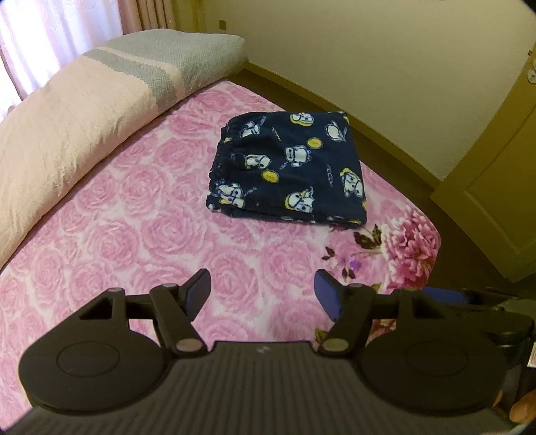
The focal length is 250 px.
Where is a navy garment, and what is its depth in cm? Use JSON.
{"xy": [280, 165], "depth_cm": 49.6}
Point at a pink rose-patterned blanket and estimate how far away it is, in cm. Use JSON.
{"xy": [136, 227], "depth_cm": 49.3}
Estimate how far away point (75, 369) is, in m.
0.040
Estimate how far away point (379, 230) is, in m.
0.494
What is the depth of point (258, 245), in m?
0.481
